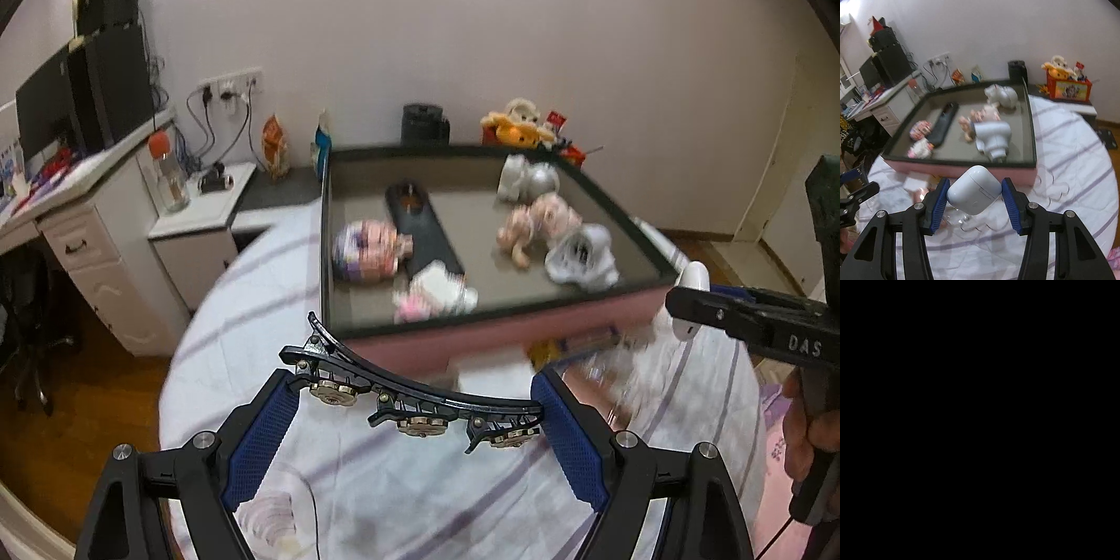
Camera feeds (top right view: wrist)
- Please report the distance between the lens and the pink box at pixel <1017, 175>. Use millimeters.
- 152mm
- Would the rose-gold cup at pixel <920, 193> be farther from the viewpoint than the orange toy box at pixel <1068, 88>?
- No
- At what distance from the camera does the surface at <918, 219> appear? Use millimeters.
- 59mm
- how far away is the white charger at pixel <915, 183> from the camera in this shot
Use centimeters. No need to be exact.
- 19cm
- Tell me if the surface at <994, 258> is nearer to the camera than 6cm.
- No
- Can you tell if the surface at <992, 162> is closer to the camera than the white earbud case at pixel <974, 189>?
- No
